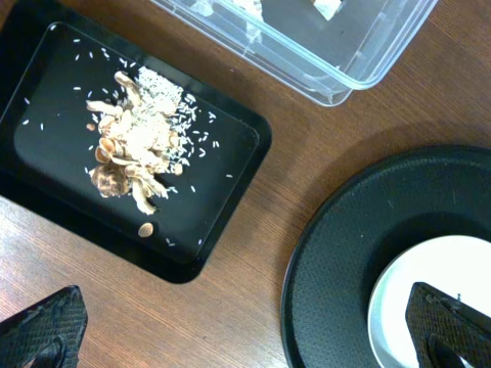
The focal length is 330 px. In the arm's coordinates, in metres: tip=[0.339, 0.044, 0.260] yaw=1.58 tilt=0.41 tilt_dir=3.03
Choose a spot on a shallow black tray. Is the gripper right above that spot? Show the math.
Shallow black tray: pixel (25, 159)
Going straight down, the gripper lands at: (236, 205)
Offset right in the image ~ -0.228 m
Offset up in the image ~ 0.048 m
Image right, in the arm's axes = (cos(yaw), sin(yaw)) = (cos(1.58), sin(1.58)) = (-0.009, 1.000)
Image up, in the arm's axes = (-sin(yaw), cos(yaw)) = (-1.000, -0.009)
Move = offset right * image right + offset up * image up = -0.228 * (-0.009, 1.000) + 0.048 * (-1.000, -0.009) = (-0.046, -0.228) m
Goal = tip + move = (0.339, 0.044) + (-0.046, -0.228) = (0.293, -0.184) m
Distance to move = sqrt((-0.046)**2 + (-0.228)**2) = 0.233 m
Lined up (within 0.02 m)? 0.233 >= 0.02, so no
